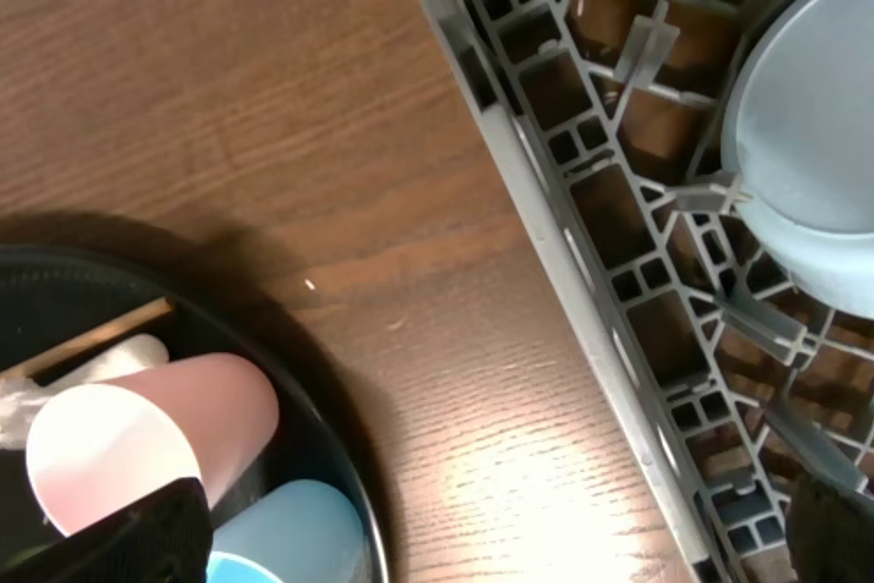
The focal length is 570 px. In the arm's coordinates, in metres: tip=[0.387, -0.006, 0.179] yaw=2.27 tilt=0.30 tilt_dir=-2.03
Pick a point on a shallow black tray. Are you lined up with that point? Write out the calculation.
Shallow black tray: at (27, 296)
Where the gripper would land: (546, 326)
Offset right in the picture ≈ -0.279 m
Offset up in the picture ≈ 0.010 m
Picture right, in the arm's axes = (cos(yaw), sin(yaw)) = (cos(2.27), sin(2.27)) = (-0.644, 0.765)
Picture up, in the arm's axes = (-sin(yaw), cos(yaw)) = (-0.765, -0.644)
Move = offset right × picture right + offset up × picture up = -0.279 × (-0.644, 0.765) + 0.010 × (-0.765, -0.644) = (0.172, -0.220) m
New position = tip + move = (0.387, -0.006) + (0.172, -0.220) = (0.559, -0.226) m
Distance to move = √(0.172² + (-0.220)²) = 0.279 m
Lined up (within 0.02 m)? 0.279 ≥ 0.02, so no
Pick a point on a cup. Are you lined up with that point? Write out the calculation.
Cup: at (168, 423)
Where the gripper would land: (546, 326)
Offset right in the picture ≈ -0.138 m
Offset up in the picture ≈ -0.025 m
Picture right, in the arm's axes = (cos(yaw), sin(yaw)) = (cos(2.27), sin(2.27)) = (-0.644, 0.765)
Picture up, in the arm's axes = (-sin(yaw), cos(yaw)) = (-0.765, -0.644)
Move = offset right × picture right + offset up × picture up = -0.138 × (-0.644, 0.765) + (-0.025) × (-0.765, -0.644) = (0.108, -0.089) m
New position = tip + move = (0.387, -0.006) + (0.108, -0.089) = (0.495, -0.095) m
Distance to move = √(0.108² + (-0.089)²) = 0.140 m
Lined up (within 0.02 m)? 0.140 ≥ 0.02, so no
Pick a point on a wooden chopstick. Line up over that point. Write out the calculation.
Wooden chopstick: at (159, 307)
Where the gripper would land: (546, 326)
Offset right in the picture ≈ -0.195 m
Offset up in the picture ≈ 0.007 m
Picture right, in the arm's axes = (cos(yaw), sin(yaw)) = (cos(2.27), sin(2.27)) = (-0.644, 0.765)
Picture up, in the arm's axes = (-sin(yaw), cos(yaw)) = (-0.765, -0.644)
Move = offset right × picture right + offset up × picture up = -0.195 × (-0.644, 0.765) + 0.007 × (-0.765, -0.644) = (0.120, -0.154) m
New position = tip + move = (0.387, -0.006) + (0.120, -0.154) = (0.507, -0.160) m
Distance to move = √(0.120² + (-0.154)²) = 0.195 m
Lined up before the move (within 0.02 m)? 0.195 ≥ 0.02, so no
